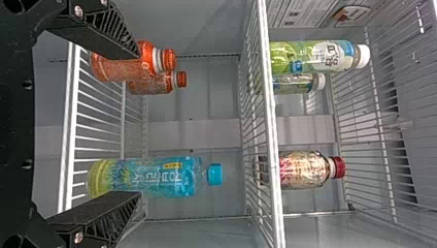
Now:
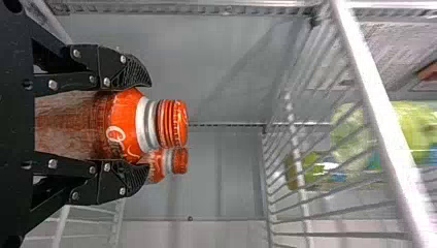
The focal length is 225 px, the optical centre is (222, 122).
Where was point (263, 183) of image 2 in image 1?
[238, 95]
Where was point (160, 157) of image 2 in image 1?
[169, 77]
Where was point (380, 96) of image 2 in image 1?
[266, 42]
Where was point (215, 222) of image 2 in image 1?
[207, 120]
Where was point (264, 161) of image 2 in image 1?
[239, 80]
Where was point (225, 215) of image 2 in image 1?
[213, 116]
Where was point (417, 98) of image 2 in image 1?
[342, 32]
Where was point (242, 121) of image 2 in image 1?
[223, 52]
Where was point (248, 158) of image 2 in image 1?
[229, 79]
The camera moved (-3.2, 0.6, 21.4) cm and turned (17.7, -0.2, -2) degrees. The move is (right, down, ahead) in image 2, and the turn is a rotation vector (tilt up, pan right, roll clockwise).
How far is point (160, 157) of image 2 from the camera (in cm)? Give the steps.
In image 1: (169, 77)
Lens distortion: small
Without the rotation = (169, 77) rotated by (-17.7, 0.2, 2) degrees = (171, 145)
Parallax in y = 145 - 157 = -12 px
Pixels from centre = 145 - 122 = 23 px
Depth = (focal length * move down - pixels from centre * move ahead) / parallax = (225 * 0.6 - 23 * 21.4) / (-12) = (135 - 492.2) / (-12) = -357.2 / (-12) = 29.8 cm
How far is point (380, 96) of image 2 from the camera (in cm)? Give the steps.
In image 1: (266, 42)
Lens distortion: small
Without the rotation = (266, 42) rotated by (-17.7, 0.2, 2) degrees = (266, 116)
Parallax in x = 266 - 380 = -114 px
Pixels from centre = 266 - 222 = 44 px
Depth = (focal length * move right - pixels from centre * move ahead) / parallax = (225 * (-3.2) - 44 * 21.4) / (-114) = (-720 - 941.6) / (-114) = -1661.6 / (-114) = 14.6 cm
